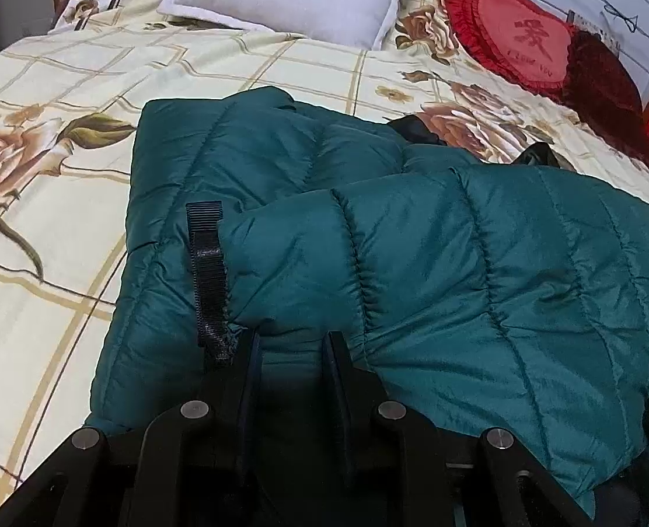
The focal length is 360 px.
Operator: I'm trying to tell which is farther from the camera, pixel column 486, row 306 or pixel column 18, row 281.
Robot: pixel column 18, row 281
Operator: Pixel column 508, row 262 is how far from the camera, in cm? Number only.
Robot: 11.9
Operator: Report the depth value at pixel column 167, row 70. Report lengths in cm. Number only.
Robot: 31.4
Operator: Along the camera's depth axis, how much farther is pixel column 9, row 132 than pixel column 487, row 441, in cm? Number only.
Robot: 16.0
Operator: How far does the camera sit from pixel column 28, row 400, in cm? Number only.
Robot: 11.0
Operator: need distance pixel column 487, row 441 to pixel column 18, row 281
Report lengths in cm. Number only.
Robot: 21.8
